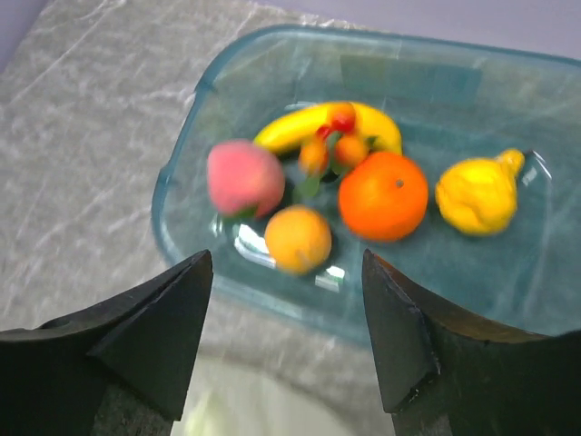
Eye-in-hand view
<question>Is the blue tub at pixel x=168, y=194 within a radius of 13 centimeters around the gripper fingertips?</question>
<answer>no</answer>
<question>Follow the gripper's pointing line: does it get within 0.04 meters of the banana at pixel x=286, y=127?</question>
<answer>no</answer>
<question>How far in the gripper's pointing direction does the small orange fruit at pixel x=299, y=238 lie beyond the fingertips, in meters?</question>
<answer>0.096 meters</answer>
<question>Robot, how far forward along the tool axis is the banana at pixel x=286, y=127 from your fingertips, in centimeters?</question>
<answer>20.7 centimeters</answer>
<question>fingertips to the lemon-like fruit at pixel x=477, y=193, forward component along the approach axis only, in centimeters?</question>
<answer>11.2 centimeters</answer>
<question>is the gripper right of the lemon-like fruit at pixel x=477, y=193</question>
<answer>no</answer>
